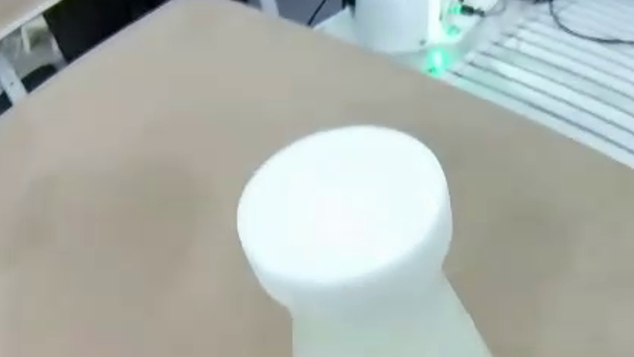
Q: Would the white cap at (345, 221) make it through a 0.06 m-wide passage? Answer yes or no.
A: Yes.
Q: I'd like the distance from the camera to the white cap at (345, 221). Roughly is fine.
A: Its depth is about 0.12 m.
